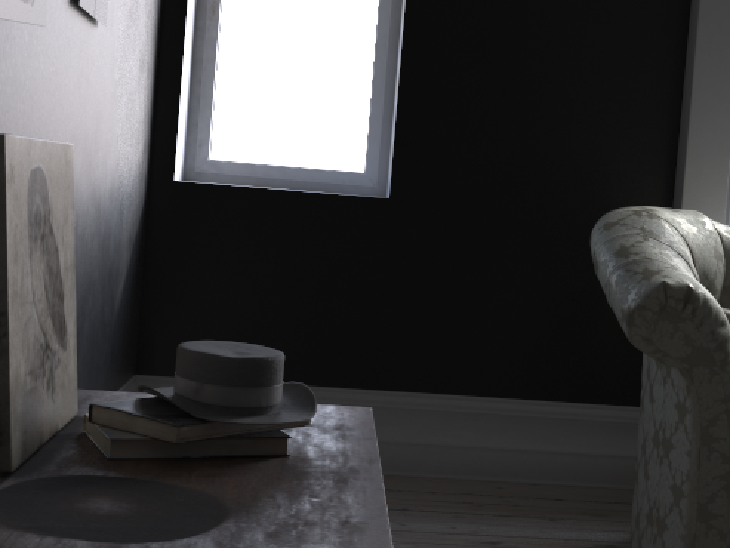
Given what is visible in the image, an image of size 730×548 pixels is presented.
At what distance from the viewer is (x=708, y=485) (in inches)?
140

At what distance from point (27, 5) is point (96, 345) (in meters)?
1.53

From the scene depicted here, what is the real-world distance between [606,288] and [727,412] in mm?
505

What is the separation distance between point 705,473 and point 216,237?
2290 millimetres

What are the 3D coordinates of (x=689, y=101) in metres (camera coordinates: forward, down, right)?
(5.03, -0.67, 1.27)

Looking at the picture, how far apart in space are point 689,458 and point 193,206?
7.64 ft

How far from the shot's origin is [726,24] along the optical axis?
4986mm

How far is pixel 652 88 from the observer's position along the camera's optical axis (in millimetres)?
5138

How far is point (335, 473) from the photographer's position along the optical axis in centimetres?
191

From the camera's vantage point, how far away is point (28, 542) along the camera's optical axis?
1.47 m

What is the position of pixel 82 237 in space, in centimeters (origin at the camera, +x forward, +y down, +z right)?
(387, -11, -81)

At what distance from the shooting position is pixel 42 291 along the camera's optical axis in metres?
1.94

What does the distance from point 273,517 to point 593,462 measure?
147 inches

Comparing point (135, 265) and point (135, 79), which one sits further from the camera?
point (135, 265)

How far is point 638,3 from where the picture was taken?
5113 mm

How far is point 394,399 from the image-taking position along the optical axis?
519 cm

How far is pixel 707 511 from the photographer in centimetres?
356

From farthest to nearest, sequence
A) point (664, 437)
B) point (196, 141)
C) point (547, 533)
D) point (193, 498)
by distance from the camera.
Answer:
point (196, 141), point (547, 533), point (664, 437), point (193, 498)

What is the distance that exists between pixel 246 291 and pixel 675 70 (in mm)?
1907

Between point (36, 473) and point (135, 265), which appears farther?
point (135, 265)

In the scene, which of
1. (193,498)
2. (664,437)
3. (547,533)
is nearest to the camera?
(193,498)

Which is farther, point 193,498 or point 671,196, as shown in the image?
point 671,196

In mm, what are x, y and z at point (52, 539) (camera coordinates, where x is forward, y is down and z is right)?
(1486, 290, -339)
